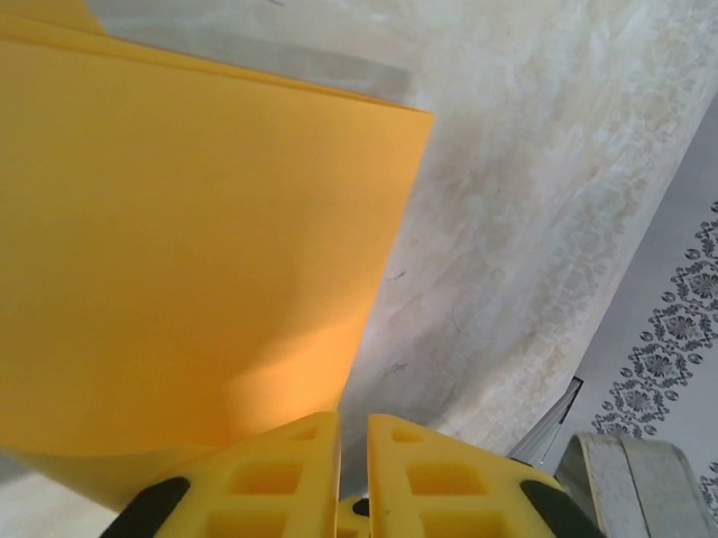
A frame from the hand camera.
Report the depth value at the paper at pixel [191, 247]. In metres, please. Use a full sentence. The camera is separated from the paper at pixel [191, 247] by 0.078 metres.
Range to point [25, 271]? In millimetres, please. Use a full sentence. Measured from the camera, point [25, 271] is 61 millimetres away.
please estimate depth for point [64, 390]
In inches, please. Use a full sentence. From the lens, point [64, 390] is about 2.9 inches away.
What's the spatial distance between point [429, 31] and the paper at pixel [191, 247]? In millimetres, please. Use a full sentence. The real-world distance between point [429, 31] and the paper at pixel [191, 247] is approximately 72 millimetres.
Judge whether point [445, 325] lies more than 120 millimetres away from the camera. yes
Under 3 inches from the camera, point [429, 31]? no
